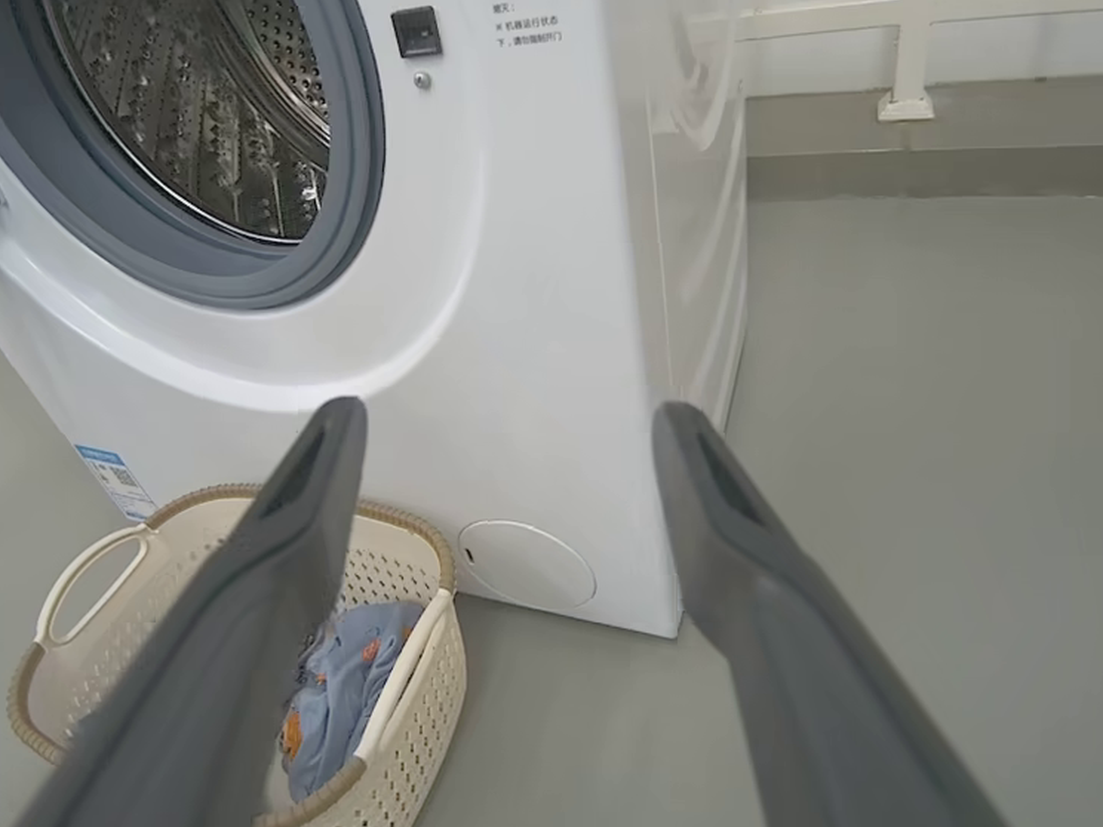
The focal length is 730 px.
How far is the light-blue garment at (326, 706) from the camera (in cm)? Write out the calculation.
True span ≈ 12.6 cm
Edges: (288, 786), (376, 603)
Span in the image = sqrt((376 - 288)^2 + (786 - 603)^2) = 203 px
Depth = focal length * true span / span in the image = 730 * 12.6 / 203 = 45.3 cm
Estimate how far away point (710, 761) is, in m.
0.462
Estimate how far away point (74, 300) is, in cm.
55.9
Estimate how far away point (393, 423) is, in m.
0.481
